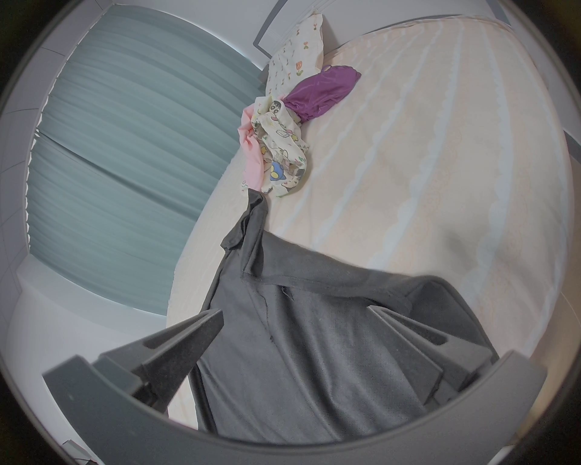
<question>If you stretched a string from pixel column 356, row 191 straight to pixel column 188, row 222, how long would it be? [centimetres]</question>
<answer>approx 173.7 cm</answer>
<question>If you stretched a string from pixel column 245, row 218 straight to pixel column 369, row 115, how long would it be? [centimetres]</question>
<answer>approx 29.9 cm</answer>
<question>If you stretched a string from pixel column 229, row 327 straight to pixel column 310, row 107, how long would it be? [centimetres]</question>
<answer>approx 50.6 cm</answer>
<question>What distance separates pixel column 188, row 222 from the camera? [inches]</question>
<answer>58.1 in.</answer>
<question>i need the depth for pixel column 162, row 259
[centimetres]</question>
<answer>Somewhere near 151.7 cm.</answer>
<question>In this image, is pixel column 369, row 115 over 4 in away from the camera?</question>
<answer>Yep</answer>
